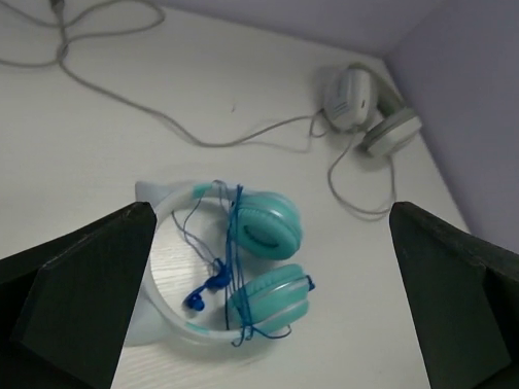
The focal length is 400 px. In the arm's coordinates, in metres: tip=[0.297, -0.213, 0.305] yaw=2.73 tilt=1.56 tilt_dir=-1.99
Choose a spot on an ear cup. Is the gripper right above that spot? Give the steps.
Ear cup: pixel (268, 228)
Going straight down, the gripper lands at: (101, 363)
Gap right in the picture ≈ 0.125 m
Gap up in the picture ≈ 0.136 m
Picture right, in the arm's axes = (cos(yaw), sin(yaw)) = (cos(2.73), sin(2.73)) = (-0.916, 0.400)
Picture up, in the arm's axes = (-sin(yaw), cos(yaw)) = (-0.400, -0.916)
Move = gap right × picture right + gap up × picture up = 0.125 × (-0.916, 0.400) + 0.136 × (-0.400, -0.916) = (-0.169, -0.075) m
Target = tip + move = (0.297, -0.213) + (-0.169, -0.075) = (0.128, -0.288) m
Length of the move = √((-0.169)² + (-0.075)²) = 0.185 m
Lined up (within 0.02 m)? 0.185 ≥ 0.02, so no
